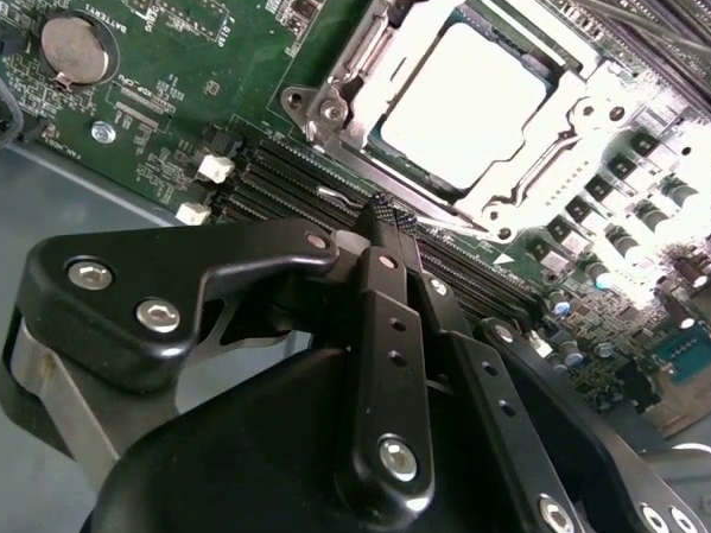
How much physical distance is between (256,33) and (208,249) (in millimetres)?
90

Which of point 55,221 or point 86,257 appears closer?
point 86,257

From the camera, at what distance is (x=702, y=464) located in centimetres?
18.6

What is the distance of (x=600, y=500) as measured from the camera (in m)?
0.083

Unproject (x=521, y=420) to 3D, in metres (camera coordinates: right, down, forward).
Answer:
(0.029, 0.027, 0.082)

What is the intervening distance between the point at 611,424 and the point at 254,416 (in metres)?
0.225

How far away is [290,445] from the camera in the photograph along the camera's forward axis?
0.216ft

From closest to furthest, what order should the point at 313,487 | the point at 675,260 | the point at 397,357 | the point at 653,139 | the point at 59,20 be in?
the point at 313,487 < the point at 397,357 < the point at 59,20 < the point at 653,139 < the point at 675,260

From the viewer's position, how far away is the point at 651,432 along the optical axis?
0.215 m

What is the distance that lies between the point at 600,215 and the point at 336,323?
12.0 cm

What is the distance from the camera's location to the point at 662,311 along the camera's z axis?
20.8cm

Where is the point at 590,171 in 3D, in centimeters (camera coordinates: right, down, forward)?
(8.6, -3.5, 17.2)

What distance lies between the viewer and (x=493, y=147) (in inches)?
6.27

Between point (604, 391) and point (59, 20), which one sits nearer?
point (59, 20)

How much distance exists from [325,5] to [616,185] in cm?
12.0

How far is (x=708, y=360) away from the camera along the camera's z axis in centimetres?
20.8

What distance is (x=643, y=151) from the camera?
164mm
